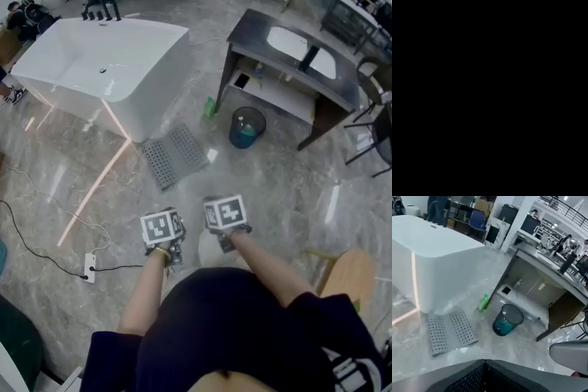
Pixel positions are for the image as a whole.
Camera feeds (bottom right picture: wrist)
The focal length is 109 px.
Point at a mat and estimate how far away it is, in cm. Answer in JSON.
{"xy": [450, 331], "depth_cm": 93.1}
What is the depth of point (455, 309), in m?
1.111
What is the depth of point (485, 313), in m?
1.227
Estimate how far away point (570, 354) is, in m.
0.105
